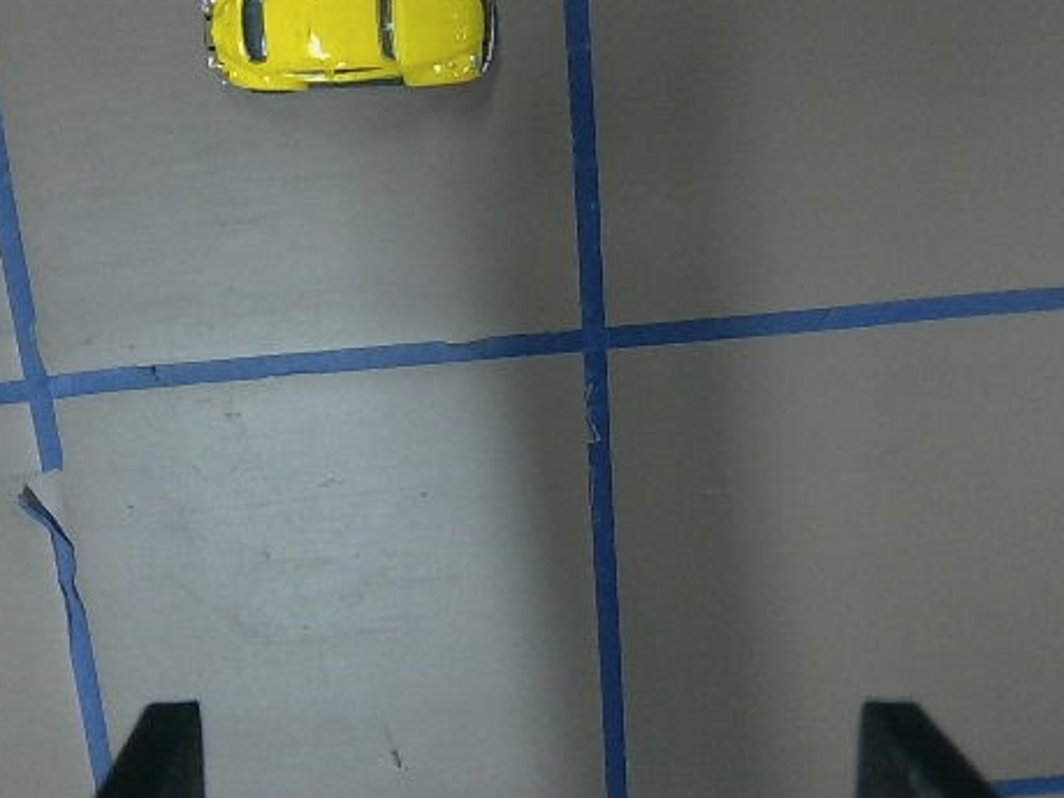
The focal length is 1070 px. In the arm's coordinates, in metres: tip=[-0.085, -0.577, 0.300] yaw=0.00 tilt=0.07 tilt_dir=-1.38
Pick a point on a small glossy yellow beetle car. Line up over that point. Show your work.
Small glossy yellow beetle car: at (411, 24)
Where the gripper would land: (463, 348)
Offset right in the image ≈ -0.018 m
Offset up in the image ≈ 0.132 m
Image right, in the arm's axes = (cos(yaw), sin(yaw)) = (cos(0.00), sin(0.00)) = (1.000, 0.000)
Image up, in the arm's axes = (-sin(yaw), cos(yaw)) = (0.000, 1.000)
Move = offset right × image right + offset up × image up = -0.018 × (1.000, 0.000) + 0.132 × (0.000, 1.000) = (-0.018, 0.132) m
Goal = tip + move = (-0.085, -0.577) + (-0.018, 0.132) = (-0.103, -0.445) m
Distance to move = √((-0.018)² + 0.132²) = 0.133 m
Lined up already (within 0.02 m)? 0.133 ≥ 0.02, so no
